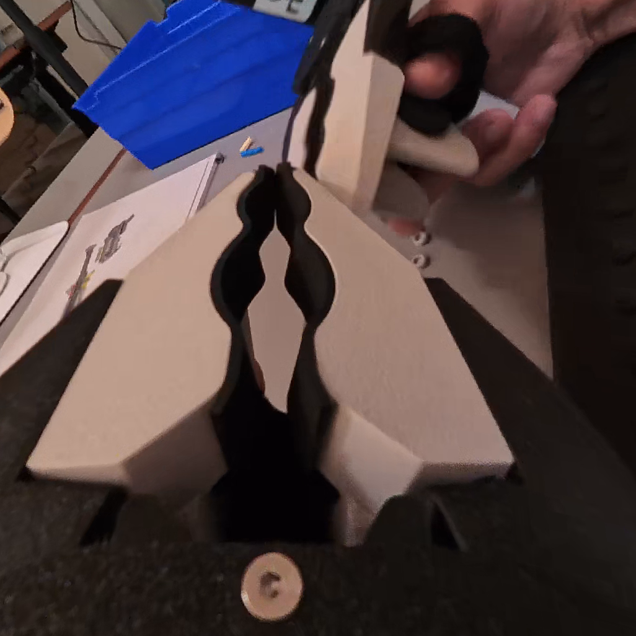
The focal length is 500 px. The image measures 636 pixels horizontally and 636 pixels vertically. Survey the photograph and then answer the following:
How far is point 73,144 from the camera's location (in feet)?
12.419

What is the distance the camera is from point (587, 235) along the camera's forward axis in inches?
7.62

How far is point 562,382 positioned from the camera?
174 millimetres

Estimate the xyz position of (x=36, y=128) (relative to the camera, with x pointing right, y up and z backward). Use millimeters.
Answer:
(-2510, 1725, -4003)

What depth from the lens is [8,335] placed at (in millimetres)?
437

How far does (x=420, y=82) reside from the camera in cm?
16.2

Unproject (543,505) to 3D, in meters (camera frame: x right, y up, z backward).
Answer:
(0.027, -0.021, -0.068)

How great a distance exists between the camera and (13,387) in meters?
0.074

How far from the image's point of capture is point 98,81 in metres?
0.491

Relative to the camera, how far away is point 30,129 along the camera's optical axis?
3956mm

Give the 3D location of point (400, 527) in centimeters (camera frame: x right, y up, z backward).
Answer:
(0.9, -2.3, -6.4)

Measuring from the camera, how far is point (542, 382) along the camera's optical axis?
8.2 cm
